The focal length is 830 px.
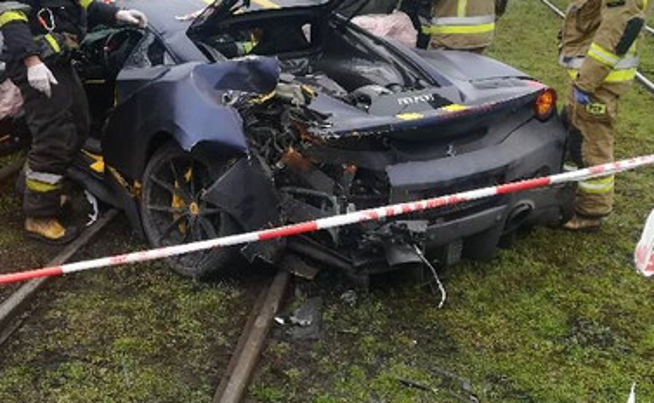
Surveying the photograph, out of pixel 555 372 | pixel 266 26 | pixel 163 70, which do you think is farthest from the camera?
pixel 266 26

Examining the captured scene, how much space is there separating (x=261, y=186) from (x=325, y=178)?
0.31 meters

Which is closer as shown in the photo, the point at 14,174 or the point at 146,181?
the point at 146,181

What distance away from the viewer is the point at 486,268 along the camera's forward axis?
464 cm

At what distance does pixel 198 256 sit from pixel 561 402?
1.96 meters

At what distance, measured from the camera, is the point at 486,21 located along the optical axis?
253 inches

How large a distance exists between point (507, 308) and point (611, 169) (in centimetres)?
186

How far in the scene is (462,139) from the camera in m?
4.16

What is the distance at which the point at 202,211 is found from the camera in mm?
4323

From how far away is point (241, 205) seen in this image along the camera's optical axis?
3.93 m

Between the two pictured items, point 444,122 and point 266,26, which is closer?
point 444,122

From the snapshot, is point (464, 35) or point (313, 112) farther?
point (464, 35)

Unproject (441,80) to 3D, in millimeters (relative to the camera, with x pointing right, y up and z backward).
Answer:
(638, 675, -4673)

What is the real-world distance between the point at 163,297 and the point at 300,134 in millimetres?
1129

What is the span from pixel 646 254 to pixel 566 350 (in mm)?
1743

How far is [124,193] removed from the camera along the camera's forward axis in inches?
192

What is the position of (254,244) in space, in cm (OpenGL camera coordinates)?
(-36, -21, -408)

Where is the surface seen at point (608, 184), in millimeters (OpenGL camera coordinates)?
(1673, 101, -5071)

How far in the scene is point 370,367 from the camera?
3716 mm

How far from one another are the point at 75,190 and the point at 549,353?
339 cm

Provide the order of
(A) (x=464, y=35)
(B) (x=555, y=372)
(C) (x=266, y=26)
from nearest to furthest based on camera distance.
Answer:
(B) (x=555, y=372) → (C) (x=266, y=26) → (A) (x=464, y=35)

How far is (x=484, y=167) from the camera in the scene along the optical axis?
13.3 feet

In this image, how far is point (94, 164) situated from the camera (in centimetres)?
521
